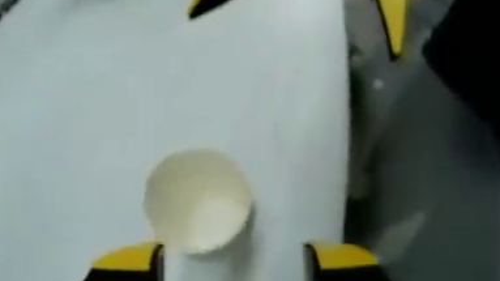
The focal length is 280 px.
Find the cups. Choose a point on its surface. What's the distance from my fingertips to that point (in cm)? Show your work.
Where the fingertips would meet: at (222, 234), depth: about 12.4 cm
Cups: at (199, 201), depth: about 17.5 cm
Ahead = object depth - fingertip depth = 17.5 - 12.4 = 5.1 cm
Right of the fingertips: about -1.6 cm
Down from the fingertips: about -0.2 cm
Total distance = sqrt(ahead^2 + right^2 + down^2) = sqrt(5.1^2 + (-1.6)^2 + (-0.2)^2) = 5.3 cm
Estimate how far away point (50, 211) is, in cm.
30.2
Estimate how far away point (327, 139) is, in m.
0.313
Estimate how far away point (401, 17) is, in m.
0.132
